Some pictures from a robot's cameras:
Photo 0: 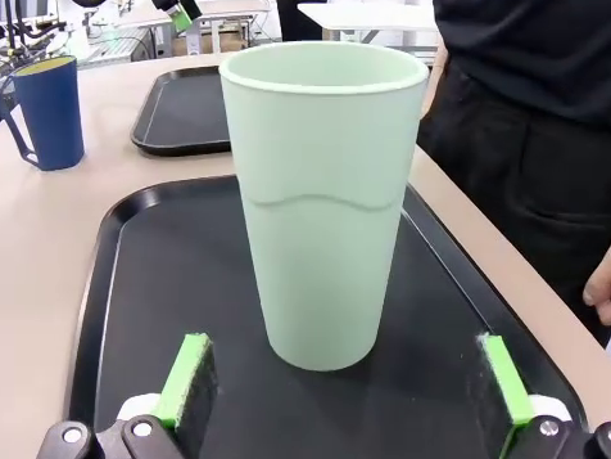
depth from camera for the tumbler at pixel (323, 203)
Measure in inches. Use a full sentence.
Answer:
Measured from the camera, the tumbler at pixel (323, 203) is 7.2 inches away.
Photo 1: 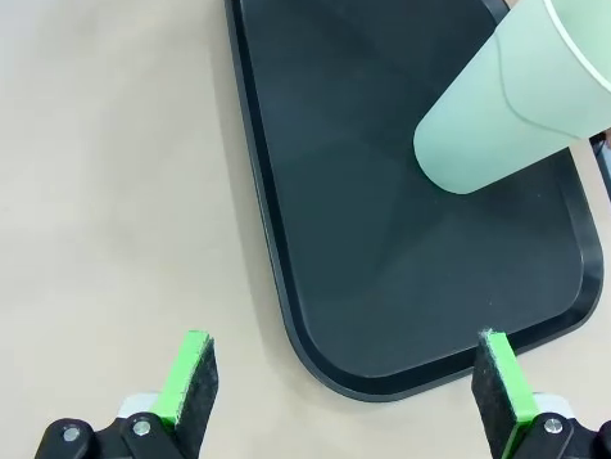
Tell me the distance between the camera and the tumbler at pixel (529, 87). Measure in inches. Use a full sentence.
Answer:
The distance between the camera and the tumbler at pixel (529, 87) comes out to 7.8 inches.
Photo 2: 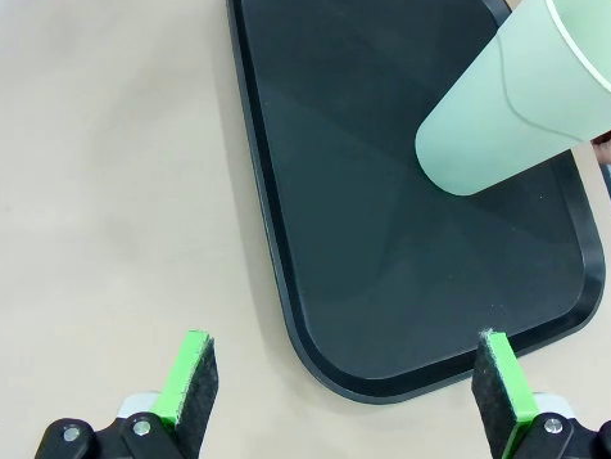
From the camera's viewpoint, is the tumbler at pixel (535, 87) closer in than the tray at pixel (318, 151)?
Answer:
yes
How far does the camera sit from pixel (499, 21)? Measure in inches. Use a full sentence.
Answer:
The picture puts pixel (499, 21) at a depth of 15.0 inches.
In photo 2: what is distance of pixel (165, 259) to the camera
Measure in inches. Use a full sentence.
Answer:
Along the camera's viewing axis, pixel (165, 259) is 10.3 inches out.
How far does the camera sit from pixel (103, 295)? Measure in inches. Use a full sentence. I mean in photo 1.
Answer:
Along the camera's viewing axis, pixel (103, 295) is 9.8 inches out.
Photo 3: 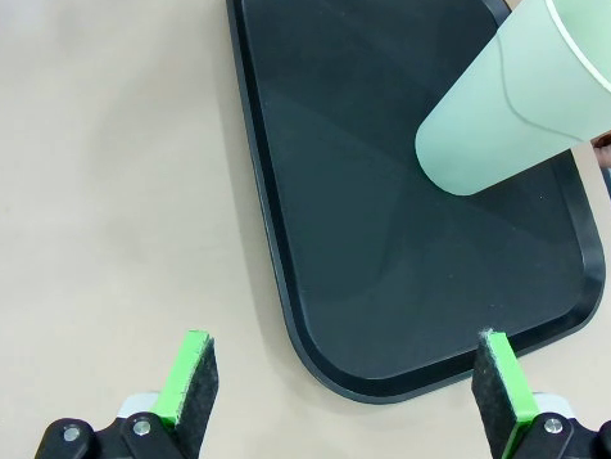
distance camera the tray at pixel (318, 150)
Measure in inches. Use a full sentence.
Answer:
Seen from the camera, the tray at pixel (318, 150) lies at a depth of 11.8 inches.
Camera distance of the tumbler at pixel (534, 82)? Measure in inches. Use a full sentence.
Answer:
In camera coordinates, the tumbler at pixel (534, 82) has a depth of 7.6 inches.
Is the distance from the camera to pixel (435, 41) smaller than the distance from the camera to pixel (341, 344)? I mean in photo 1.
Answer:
no
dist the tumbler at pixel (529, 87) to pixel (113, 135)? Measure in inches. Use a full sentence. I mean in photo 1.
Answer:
The 3D distance between the tumbler at pixel (529, 87) and pixel (113, 135) comes to 9.5 inches.
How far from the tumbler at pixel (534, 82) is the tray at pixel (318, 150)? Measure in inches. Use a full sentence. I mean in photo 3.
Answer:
The estimated distance from the tumbler at pixel (534, 82) to the tray at pixel (318, 150) is 5.8 inches.
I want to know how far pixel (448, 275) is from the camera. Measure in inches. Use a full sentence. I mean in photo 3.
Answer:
In camera coordinates, pixel (448, 275) has a depth of 11.8 inches.
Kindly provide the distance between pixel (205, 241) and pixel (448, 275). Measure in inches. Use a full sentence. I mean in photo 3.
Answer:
A straight line from pixel (205, 241) to pixel (448, 275) would be 6.3 inches long.
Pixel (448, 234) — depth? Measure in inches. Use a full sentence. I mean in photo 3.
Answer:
The distance between the camera and pixel (448, 234) comes out to 12.1 inches.
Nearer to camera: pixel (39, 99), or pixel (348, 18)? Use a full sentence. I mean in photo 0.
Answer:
When pixel (39, 99) and pixel (348, 18) are compared by distance to the camera, the closer is pixel (39, 99).
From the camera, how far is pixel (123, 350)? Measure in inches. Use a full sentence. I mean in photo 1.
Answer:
By my estimate, pixel (123, 350) is 9.6 inches from the camera.
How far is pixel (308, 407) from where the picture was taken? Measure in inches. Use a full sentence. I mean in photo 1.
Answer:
Pixel (308, 407) appears at a camera distance of 10.2 inches.
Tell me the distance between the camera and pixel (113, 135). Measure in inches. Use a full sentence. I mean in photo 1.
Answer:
The picture puts pixel (113, 135) at a depth of 10.8 inches.
